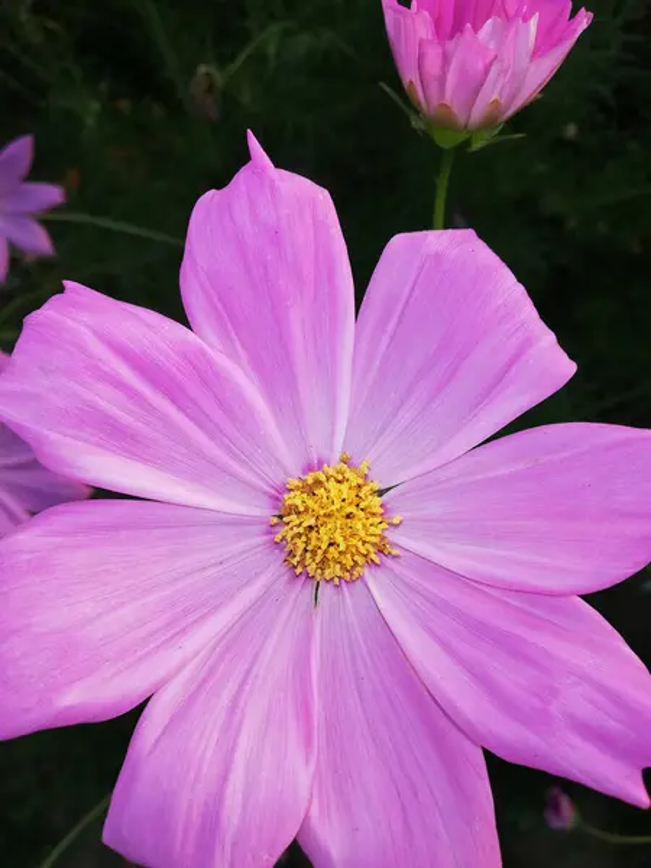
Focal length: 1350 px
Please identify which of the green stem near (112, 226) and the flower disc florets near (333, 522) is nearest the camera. the flower disc florets
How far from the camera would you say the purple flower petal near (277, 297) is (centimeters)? 13.7 centimeters
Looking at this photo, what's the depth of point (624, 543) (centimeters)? 13.0 centimeters
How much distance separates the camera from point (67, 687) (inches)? 5.1 inches
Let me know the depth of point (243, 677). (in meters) 0.139 meters
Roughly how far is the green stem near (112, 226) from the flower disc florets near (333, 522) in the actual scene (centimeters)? 9.3 centimeters
